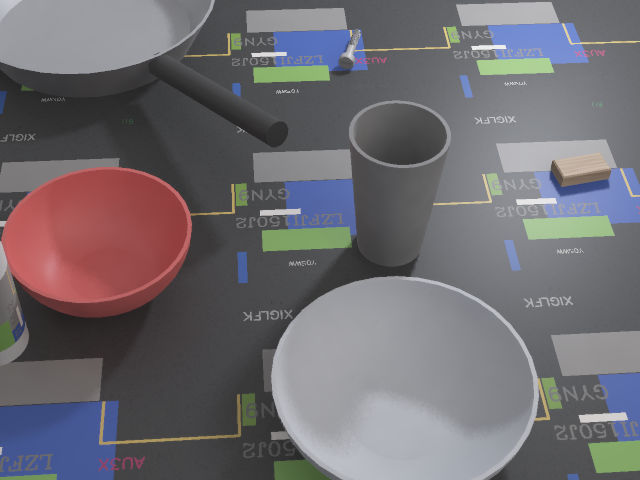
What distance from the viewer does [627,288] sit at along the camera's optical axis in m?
0.798

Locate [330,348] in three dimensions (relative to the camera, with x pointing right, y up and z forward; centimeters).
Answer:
(0.7, -7.6, 73.1)

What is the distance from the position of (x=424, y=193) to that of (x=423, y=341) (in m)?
0.106

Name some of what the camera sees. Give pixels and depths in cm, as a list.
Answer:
- bolt (348, 56): 96.7 cm
- cup (393, 188): 73.6 cm

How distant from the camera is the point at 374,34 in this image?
3.335 feet

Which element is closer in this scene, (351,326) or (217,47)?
(351,326)

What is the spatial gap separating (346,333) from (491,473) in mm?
157

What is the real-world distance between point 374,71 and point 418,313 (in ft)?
1.030

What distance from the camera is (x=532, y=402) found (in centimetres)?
66.6

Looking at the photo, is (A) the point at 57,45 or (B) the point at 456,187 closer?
(B) the point at 456,187

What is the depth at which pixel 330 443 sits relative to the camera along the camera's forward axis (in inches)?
27.12

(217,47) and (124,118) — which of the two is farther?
(217,47)

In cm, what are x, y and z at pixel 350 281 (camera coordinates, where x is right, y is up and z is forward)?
(2.3, -3.2, 79.8)

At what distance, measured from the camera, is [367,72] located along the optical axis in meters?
0.975

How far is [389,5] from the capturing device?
1051 mm

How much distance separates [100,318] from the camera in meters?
0.769

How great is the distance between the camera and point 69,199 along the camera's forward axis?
2.648 feet

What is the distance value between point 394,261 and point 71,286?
24.5 centimetres
